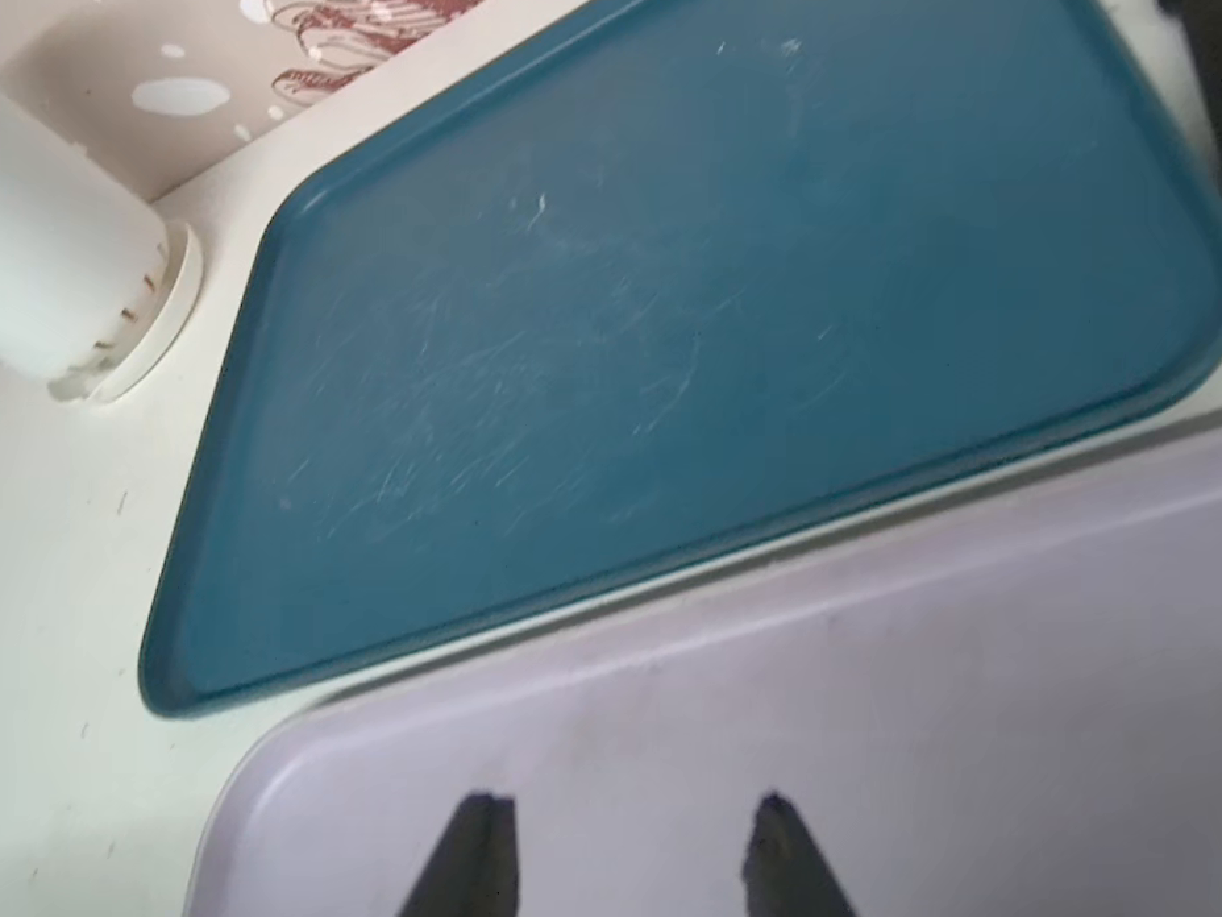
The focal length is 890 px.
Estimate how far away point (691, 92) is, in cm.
34.9
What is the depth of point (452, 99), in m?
0.443
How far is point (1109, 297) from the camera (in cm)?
22.0
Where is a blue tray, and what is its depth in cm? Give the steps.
Pixel: (806, 239)
Opposite edges: (144, 644), (1127, 52)
Size in the image = √((1127 - 144)² + (644 - 52)²) = 1147 px
True size ≈ 38.8 cm
Distance from the camera = focal length · true size / size in the image = 890 · 38.8 / 1147 = 30.1 cm
